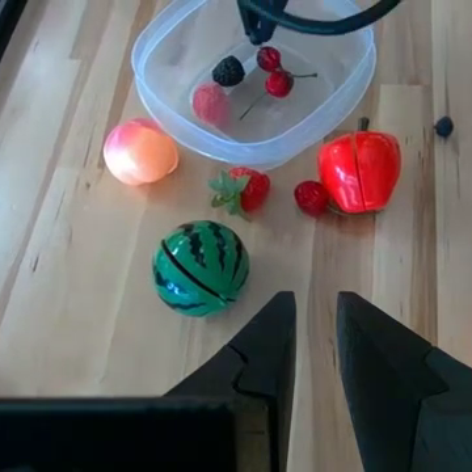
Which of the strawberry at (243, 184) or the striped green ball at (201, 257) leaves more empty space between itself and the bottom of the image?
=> the strawberry
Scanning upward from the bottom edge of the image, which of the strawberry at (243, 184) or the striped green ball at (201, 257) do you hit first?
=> the striped green ball
